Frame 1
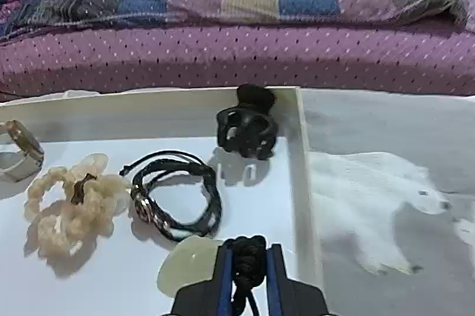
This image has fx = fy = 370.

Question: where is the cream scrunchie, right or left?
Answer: left

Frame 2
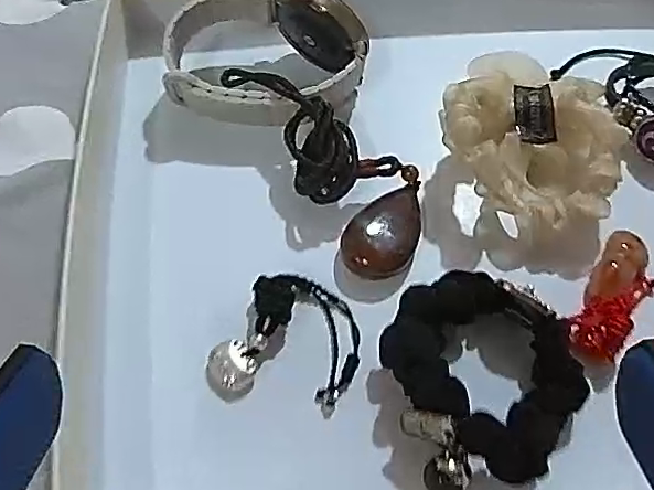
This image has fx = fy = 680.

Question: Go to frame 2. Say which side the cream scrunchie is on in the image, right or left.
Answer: right

